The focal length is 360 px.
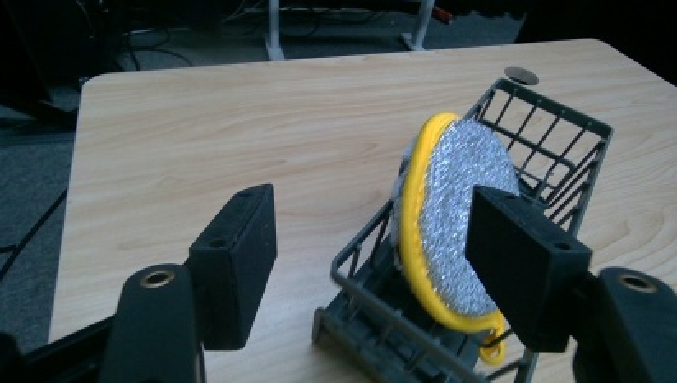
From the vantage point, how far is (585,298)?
66mm

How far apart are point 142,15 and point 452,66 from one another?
1635 millimetres

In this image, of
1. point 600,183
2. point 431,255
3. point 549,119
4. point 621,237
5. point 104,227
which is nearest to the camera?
point 431,255

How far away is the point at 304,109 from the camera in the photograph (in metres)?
0.394

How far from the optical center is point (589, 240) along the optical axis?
1.054 feet

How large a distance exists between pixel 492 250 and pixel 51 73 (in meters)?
1.646

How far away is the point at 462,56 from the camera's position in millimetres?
519

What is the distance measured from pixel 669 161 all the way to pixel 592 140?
89 millimetres

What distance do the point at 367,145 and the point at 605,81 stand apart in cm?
41.8

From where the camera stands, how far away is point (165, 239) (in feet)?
0.889

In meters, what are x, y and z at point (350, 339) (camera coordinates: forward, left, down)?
(0.203, -0.007, 0.084)

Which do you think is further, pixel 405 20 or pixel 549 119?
pixel 405 20

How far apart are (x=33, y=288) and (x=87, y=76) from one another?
0.844 metres

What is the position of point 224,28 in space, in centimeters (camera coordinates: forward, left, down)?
(171.6, 55.3, -78.7)

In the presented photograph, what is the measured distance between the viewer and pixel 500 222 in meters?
0.084

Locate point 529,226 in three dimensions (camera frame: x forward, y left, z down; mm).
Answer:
(77, -41, 7)

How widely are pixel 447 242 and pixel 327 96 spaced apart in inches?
11.08

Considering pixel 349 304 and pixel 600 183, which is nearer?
pixel 349 304

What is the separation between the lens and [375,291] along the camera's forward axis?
0.711 feet

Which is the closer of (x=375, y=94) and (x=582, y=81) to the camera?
(x=375, y=94)

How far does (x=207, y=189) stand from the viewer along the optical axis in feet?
1.006

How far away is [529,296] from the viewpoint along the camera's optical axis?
0.073 metres

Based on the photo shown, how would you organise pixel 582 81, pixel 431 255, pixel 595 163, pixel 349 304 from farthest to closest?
pixel 582 81
pixel 595 163
pixel 349 304
pixel 431 255
